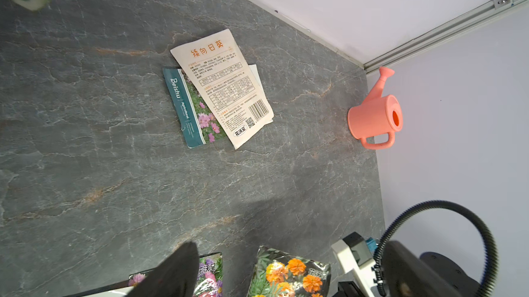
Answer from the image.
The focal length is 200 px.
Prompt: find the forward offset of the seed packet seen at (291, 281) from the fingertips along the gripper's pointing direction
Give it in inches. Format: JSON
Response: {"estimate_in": 3.9}

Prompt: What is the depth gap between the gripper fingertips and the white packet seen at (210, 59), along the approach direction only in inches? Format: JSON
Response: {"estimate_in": 11.7}

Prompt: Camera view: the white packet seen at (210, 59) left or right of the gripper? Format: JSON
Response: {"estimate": "left"}

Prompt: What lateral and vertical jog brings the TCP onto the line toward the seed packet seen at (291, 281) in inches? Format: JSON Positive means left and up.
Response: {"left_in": -0.2, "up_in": -7.5}

